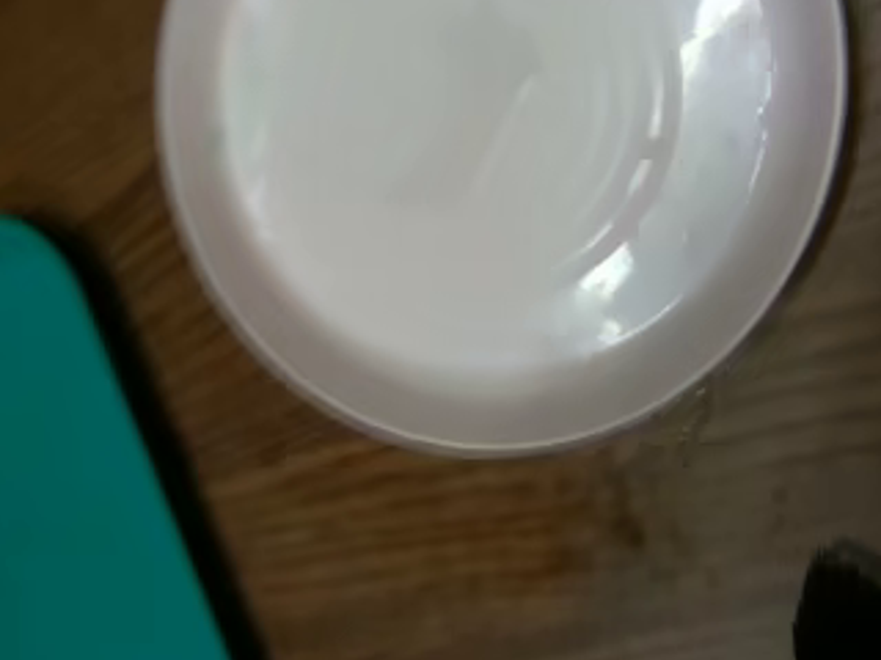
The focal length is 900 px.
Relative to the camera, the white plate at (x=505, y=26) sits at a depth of 25.0 centimeters.
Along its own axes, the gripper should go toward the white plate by 3.8 centimeters to the right and 2.6 centimeters up.
